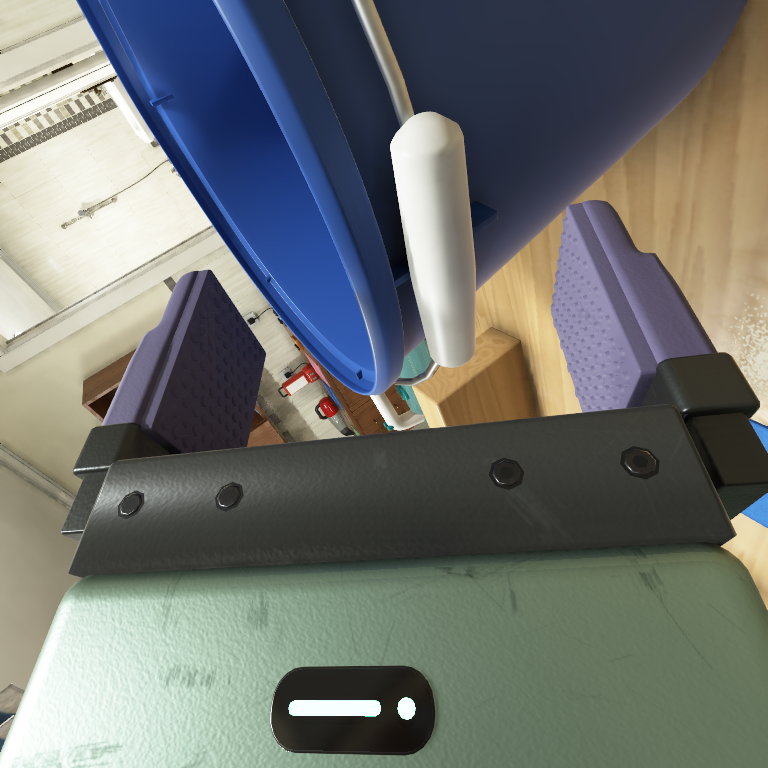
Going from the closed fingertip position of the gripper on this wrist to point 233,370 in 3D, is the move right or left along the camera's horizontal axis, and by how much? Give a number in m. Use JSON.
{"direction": "left", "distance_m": 0.045}

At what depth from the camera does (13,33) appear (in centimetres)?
177.8

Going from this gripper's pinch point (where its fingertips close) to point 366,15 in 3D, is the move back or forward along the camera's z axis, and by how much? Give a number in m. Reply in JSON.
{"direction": "back", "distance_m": 0.034}

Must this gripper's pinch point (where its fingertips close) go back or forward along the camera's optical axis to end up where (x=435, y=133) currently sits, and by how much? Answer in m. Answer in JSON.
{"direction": "back", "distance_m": 0.028}

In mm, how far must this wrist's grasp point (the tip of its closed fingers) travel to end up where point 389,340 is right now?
29

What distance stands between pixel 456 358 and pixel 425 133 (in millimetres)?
79

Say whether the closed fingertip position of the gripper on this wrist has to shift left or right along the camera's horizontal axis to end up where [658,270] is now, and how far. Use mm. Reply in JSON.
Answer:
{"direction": "right", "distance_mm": 53}

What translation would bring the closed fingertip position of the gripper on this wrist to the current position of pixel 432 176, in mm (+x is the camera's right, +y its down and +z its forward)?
(10, -23, -24)

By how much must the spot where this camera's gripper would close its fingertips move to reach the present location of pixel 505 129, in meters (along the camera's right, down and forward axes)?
(0.039, -0.058, 0.017)

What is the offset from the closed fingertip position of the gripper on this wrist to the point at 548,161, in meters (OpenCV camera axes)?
(0.063, -0.061, 0.043)

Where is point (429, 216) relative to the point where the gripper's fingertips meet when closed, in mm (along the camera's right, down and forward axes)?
(10, -16, -16)

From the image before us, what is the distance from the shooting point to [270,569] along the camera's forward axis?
62 millimetres

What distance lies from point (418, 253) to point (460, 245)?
12mm

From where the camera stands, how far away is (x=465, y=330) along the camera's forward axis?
0.492 feet

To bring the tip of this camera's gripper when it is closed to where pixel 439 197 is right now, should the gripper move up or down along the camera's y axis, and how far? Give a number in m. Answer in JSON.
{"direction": "up", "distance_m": 0.019}

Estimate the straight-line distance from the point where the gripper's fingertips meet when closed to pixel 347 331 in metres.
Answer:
0.185

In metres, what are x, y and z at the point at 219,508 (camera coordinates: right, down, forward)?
(-0.026, 0.020, 0.068)

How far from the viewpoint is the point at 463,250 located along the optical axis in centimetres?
12.4

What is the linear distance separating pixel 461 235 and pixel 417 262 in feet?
0.049

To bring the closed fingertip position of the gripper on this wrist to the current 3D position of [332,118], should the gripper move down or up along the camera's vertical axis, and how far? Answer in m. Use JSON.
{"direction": "up", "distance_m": 0.036}
